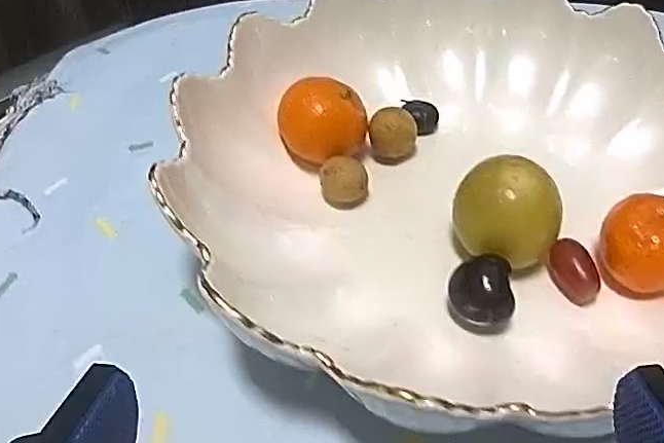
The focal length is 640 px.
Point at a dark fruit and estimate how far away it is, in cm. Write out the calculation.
Position in the image: (476, 293)
Endpoints: (476, 257), (483, 330)
Size in the image = √((483 − 476)² + (330 − 257)²) = 73 px
True size ≈ 2.9 cm
Distance from the camera = focal length × true size ÷ size in the image = 640 × 2.9 ÷ 73 = 25.4 cm
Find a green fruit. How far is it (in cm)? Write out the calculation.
Position in the image: (505, 209)
Endpoints: (456, 191), (560, 228)
Size in the image = √((560 − 456)² + (228 − 191)²) = 110 px
True size ≈ 4.6 cm
Distance from the camera = focal length × true size ÷ size in the image = 640 × 4.6 ÷ 110 = 26.8 cm
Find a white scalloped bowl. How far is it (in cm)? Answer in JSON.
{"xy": [585, 94], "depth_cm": 34.1}
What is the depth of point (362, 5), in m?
0.35
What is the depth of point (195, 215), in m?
0.23
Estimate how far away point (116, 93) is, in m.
0.37
